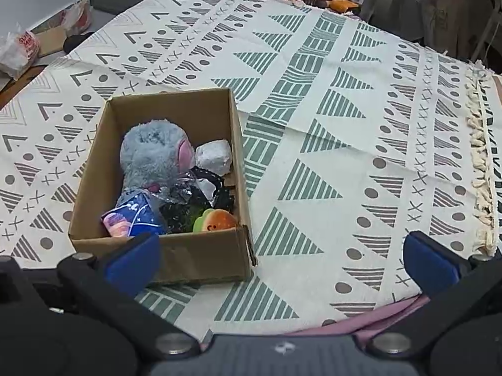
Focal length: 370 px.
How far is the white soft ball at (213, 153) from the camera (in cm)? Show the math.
Real size ≈ 3.9 cm
Edges: (213, 141), (213, 172)
Size in pixels = 172 - 141 = 31 px
Depth = focal length * real size / size in pixels = 370 * 3.9 / 31 = 46.5 cm
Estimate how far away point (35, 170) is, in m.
0.433
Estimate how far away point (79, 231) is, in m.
0.298
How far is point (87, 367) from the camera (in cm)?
4.9
